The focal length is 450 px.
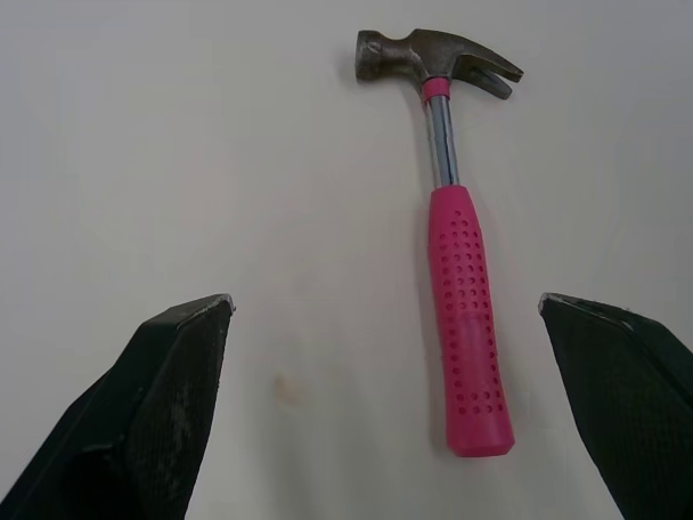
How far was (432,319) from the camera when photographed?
17.7 cm

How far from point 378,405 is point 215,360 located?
9.0 centimetres

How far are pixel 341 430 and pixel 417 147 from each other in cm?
12.3

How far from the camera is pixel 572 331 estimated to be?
90mm

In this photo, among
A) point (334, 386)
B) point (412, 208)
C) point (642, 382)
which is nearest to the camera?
point (642, 382)

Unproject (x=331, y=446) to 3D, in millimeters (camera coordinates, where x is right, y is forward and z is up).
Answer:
(-5, 159, -66)

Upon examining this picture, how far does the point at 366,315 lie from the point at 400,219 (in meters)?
0.04

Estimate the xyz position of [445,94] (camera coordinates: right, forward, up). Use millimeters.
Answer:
(43, 195, 72)

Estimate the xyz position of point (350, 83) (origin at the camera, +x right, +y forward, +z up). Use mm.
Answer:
(2, 210, 82)

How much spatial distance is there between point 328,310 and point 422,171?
0.07 meters

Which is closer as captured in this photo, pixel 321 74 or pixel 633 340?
pixel 633 340

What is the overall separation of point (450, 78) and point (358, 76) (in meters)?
0.04

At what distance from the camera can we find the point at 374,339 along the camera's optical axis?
17.3 centimetres

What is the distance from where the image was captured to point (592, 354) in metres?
0.08

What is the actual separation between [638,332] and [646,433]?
1.5cm

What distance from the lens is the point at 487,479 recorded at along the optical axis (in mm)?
161

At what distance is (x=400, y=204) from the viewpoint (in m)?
0.19

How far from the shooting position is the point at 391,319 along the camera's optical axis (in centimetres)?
17.6

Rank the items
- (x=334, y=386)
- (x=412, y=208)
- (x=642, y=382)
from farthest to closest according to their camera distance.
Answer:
(x=412, y=208) > (x=334, y=386) > (x=642, y=382)

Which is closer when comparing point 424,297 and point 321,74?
point 424,297

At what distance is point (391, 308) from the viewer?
0.18 meters

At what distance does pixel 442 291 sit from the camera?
17.1 cm

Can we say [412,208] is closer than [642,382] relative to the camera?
No
